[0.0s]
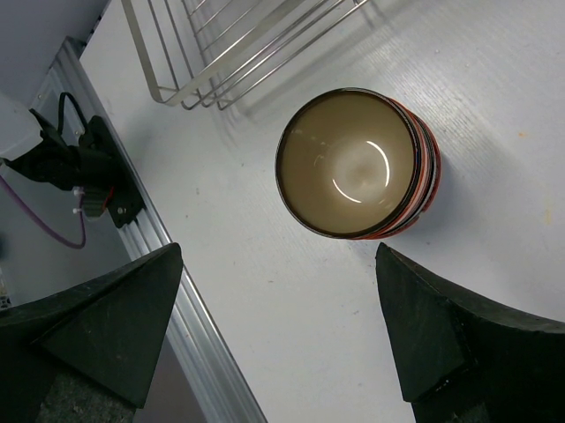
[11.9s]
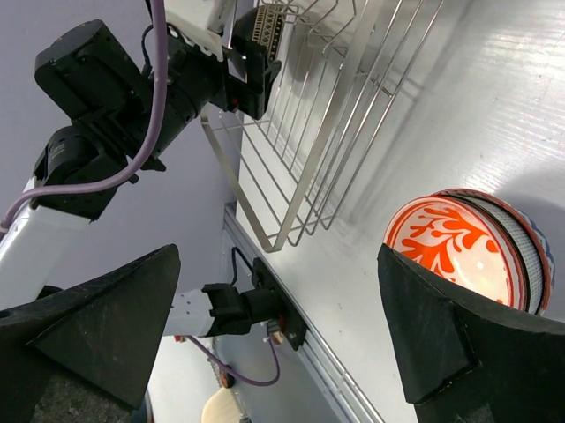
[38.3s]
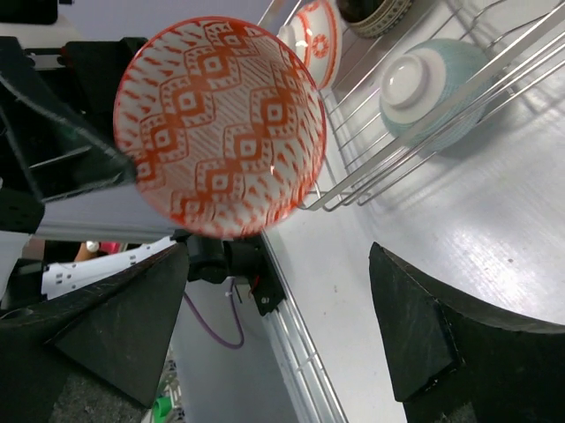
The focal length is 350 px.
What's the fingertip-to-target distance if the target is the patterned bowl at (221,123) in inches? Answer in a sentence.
Right now, the patterned bowl at (221,123) is 3.4 inches from the gripper tips.
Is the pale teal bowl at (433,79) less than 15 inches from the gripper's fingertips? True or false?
True.
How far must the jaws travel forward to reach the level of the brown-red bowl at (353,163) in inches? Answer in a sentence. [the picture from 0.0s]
Looking down the gripper's axis, the fingertips are behind the brown-red bowl at (353,163) by 5.8 inches.
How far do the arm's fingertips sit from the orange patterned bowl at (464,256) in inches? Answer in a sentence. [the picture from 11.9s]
The Euclidean distance from the gripper fingertips to the orange patterned bowl at (464,256) is 7.4 inches.
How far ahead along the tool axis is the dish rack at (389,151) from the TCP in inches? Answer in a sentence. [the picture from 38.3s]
Measured along the approach axis, the fingertips are short of the dish rack at (389,151) by 6.0 inches.
